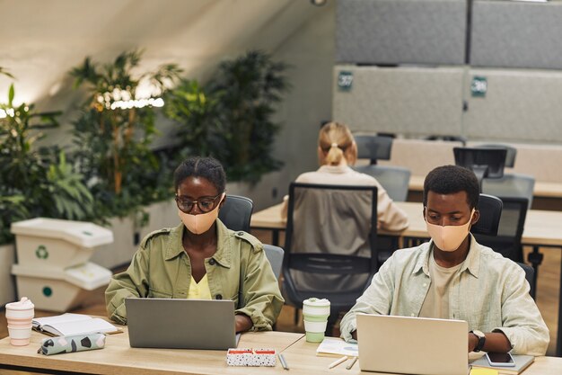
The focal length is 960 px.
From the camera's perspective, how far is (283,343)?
103 inches

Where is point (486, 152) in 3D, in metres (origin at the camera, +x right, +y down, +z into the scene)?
(1.11, -0.19, 5.18)

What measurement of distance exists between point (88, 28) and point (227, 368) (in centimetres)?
398

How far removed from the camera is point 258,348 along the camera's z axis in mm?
2551

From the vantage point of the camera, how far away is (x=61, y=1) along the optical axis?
17.7 ft

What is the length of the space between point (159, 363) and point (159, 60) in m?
5.03

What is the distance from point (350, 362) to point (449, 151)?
14.9 feet

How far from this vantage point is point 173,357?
246 cm

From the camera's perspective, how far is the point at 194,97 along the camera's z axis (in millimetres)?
7637

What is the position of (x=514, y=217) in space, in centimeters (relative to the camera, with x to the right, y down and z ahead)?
(98, 12, 404)

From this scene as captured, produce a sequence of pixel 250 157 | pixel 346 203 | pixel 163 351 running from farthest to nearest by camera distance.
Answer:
1. pixel 250 157
2. pixel 346 203
3. pixel 163 351

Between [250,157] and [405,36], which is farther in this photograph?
[250,157]

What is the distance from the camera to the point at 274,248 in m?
3.09

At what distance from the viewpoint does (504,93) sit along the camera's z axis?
6.84 m

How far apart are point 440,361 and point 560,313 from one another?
223 centimetres

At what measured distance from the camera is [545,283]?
6262mm

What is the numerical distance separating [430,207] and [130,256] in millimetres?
4401

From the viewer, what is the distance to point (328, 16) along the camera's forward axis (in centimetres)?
948

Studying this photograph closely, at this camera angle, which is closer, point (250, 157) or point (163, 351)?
point (163, 351)

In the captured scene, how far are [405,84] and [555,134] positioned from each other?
3.66 feet

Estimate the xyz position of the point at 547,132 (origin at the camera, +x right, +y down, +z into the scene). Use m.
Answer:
(1.89, -0.39, 6.84)

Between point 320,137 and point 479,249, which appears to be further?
point 320,137

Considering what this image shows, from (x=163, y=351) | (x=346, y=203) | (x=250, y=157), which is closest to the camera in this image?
(x=163, y=351)
